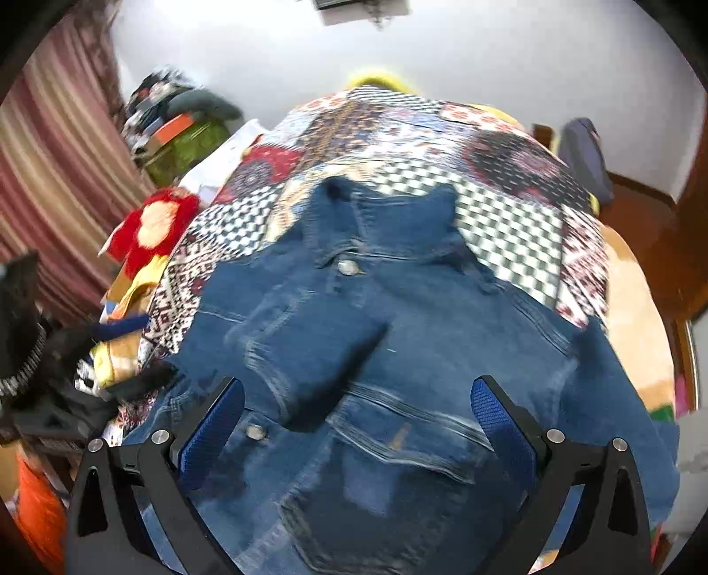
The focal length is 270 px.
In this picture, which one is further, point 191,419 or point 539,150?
point 539,150

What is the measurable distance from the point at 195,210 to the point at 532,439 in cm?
80.3

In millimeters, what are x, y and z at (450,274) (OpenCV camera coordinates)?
(99, -25, 277)

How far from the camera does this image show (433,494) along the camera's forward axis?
156 mm

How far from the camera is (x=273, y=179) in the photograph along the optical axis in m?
0.553

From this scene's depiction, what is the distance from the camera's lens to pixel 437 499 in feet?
0.502

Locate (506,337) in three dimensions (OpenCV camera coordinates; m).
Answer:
(0.146, 0.038, 0.234)

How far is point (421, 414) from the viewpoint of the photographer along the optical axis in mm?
210

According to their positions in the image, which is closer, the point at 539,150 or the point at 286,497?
the point at 286,497

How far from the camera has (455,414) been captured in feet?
0.668

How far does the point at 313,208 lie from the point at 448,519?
34.3 centimetres

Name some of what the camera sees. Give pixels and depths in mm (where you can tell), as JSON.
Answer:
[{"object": "blue denim jacket", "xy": [442, 335], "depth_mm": 252}, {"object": "striped curtain", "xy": [53, 176]}, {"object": "green bag", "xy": [186, 141], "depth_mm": 1149}, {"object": "dark backpack", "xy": [584, 155]}, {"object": "patchwork bedspread", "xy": [509, 220], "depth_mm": 314}]

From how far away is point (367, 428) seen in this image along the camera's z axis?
0.209m

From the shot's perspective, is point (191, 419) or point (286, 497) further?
point (286, 497)

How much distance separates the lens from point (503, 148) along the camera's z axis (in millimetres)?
397

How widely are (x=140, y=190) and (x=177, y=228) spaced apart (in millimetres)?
1292

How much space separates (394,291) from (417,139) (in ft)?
1.194

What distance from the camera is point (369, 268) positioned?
299mm
